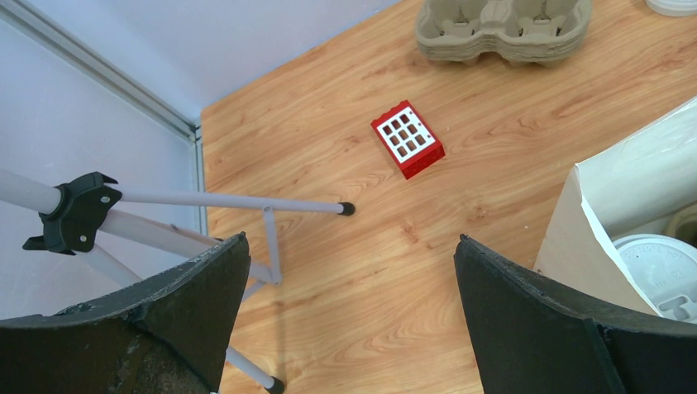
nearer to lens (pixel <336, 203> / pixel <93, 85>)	Pixel <336, 203>
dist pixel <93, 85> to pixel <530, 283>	72 centimeters
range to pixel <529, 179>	44 centimeters
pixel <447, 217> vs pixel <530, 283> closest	Pixel <530, 283>
